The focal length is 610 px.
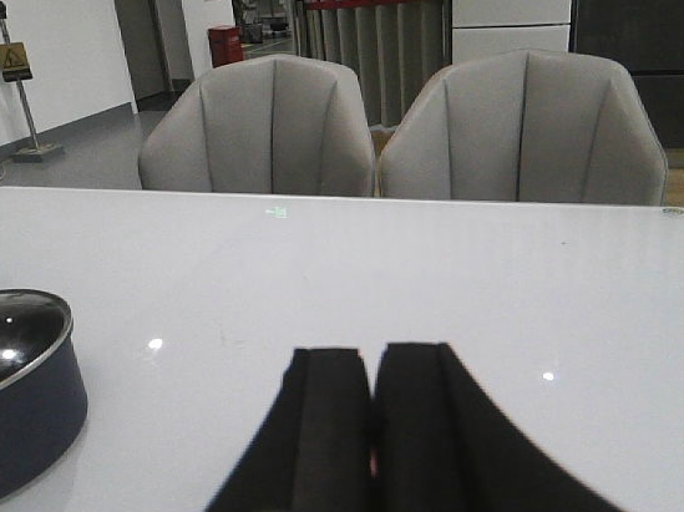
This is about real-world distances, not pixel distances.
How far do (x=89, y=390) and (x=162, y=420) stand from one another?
87 millimetres

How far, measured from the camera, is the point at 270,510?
74mm

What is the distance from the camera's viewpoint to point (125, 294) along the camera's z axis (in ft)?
2.340

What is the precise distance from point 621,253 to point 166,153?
87.2 cm

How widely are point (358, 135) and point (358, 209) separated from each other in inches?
11.15

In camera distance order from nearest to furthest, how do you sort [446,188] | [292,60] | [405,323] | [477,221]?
[405,323]
[477,221]
[446,188]
[292,60]

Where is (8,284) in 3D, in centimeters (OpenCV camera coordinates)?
(-40.2, 3.4, 76.0)

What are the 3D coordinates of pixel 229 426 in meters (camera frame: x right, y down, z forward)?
(-0.088, 0.134, 0.495)

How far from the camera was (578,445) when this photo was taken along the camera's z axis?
448 mm

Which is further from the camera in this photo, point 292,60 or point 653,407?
point 292,60

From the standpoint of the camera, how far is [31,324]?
1.785 feet

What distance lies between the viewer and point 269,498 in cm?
7.6

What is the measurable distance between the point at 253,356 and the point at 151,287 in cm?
20.9

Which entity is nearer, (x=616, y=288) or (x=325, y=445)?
(x=325, y=445)

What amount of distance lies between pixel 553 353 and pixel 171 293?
41.5cm

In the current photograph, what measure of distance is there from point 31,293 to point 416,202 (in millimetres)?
537

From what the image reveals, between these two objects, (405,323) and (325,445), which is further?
(405,323)

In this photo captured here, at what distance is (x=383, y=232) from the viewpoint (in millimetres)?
815

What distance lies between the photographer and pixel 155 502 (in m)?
0.433

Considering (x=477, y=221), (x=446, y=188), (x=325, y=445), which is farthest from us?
(x=446, y=188)

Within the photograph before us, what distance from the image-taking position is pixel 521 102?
1.122m

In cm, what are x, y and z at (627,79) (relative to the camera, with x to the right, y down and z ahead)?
(48.8, -30.2, 103.1)

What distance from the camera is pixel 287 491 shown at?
0.077 m
